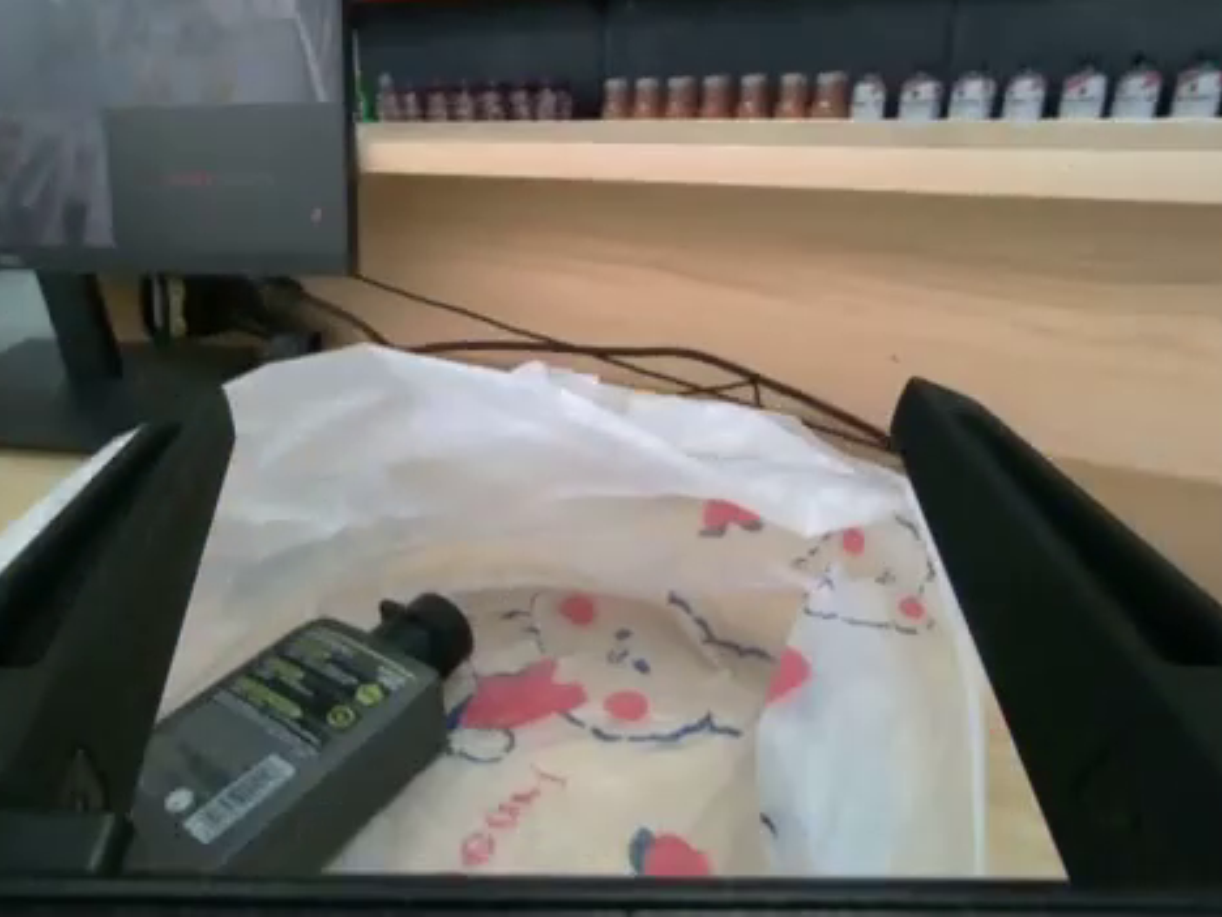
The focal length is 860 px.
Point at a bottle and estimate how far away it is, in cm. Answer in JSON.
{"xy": [296, 745], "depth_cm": 26.6}
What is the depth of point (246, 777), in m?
0.257
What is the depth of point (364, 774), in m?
0.272
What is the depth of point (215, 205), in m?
0.537
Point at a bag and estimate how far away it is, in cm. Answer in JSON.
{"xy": [714, 691], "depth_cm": 32.4}
